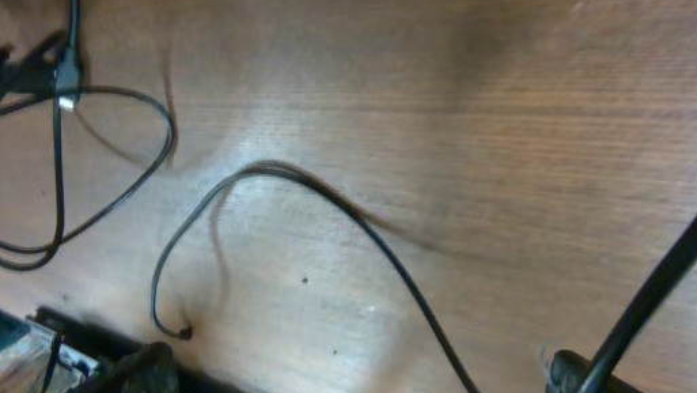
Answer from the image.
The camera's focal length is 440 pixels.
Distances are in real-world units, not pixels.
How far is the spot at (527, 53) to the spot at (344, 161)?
~84 mm.
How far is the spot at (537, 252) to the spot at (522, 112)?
~53 mm.
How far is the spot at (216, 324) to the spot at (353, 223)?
~182 mm.
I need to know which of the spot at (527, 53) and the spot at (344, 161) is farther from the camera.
The spot at (344, 161).
